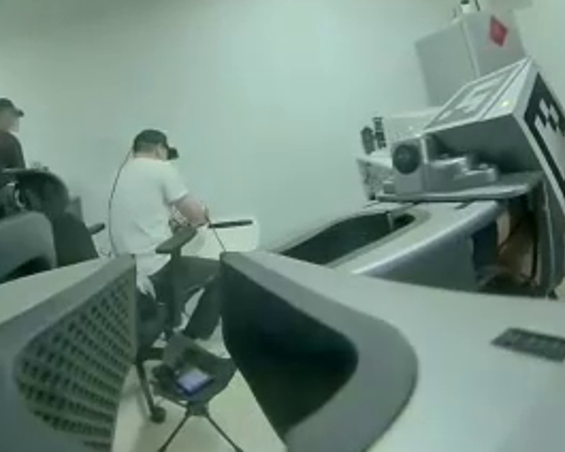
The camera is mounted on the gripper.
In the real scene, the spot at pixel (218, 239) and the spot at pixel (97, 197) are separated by 4.0 ft, point to point.
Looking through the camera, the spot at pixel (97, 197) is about 7.9 ft away.
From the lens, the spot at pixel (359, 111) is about 7.8 ft away.
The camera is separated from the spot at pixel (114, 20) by 6.4 ft.
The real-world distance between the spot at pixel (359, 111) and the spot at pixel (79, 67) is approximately 7.6 ft.
